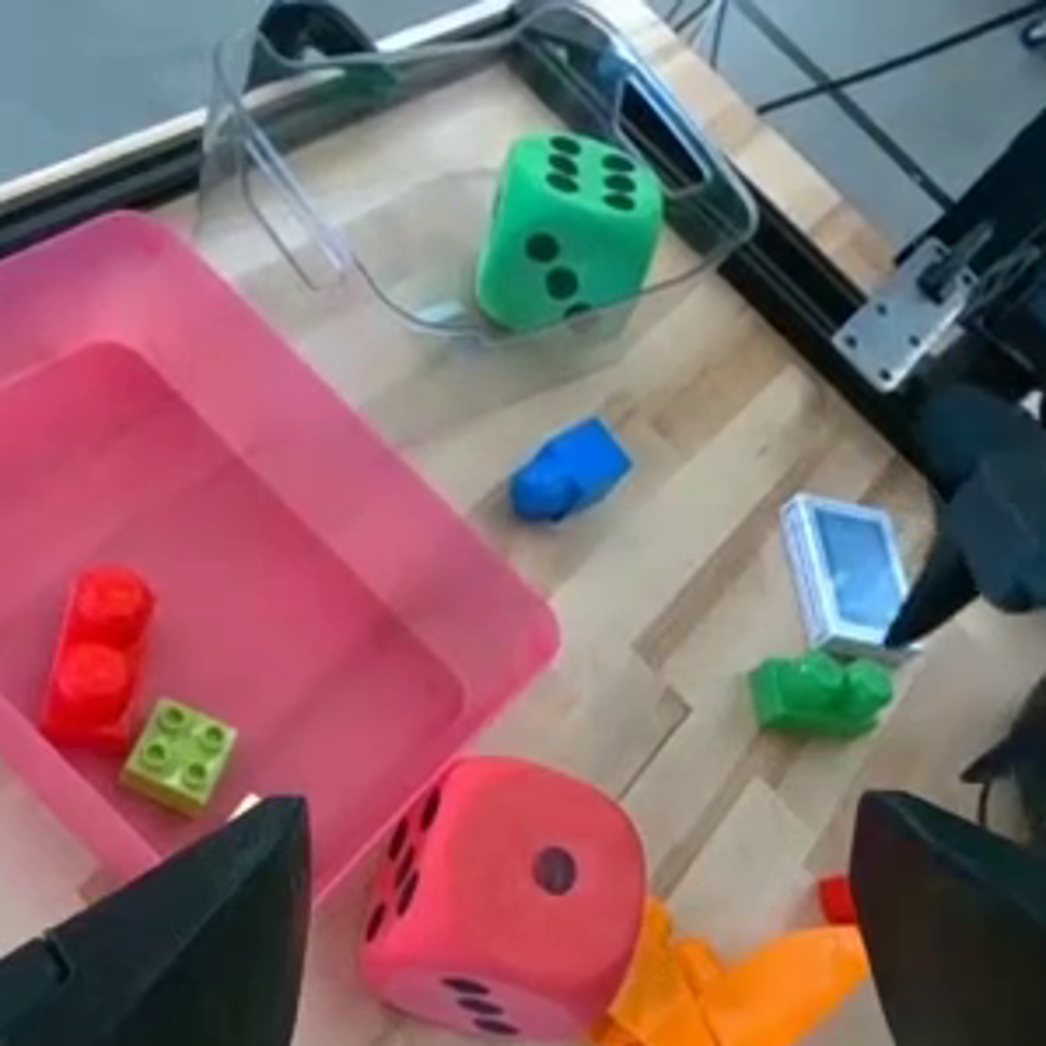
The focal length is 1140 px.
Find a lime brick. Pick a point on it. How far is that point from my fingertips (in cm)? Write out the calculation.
Where the fingertips would meet: pixel (593, 838), depth ≈ 11.0 cm
Lime brick: pixel (190, 743), depth ≈ 41.7 cm
Forward = object depth - fingertip depth = 41.7 - 11.0 = 30.7 cm
Right of the fingertips ≈ -12.0 cm
Down from the fingertips ≈ 1.9 cm
Distance = √(forward² + right² + down²) = √(30.7² + (-12.0)² + 1.9²) = 33.0 cm
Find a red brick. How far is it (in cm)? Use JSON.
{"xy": [99, 655], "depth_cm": 40.3}
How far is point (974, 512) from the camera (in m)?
0.396
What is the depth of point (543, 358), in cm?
62.5
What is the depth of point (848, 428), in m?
0.714
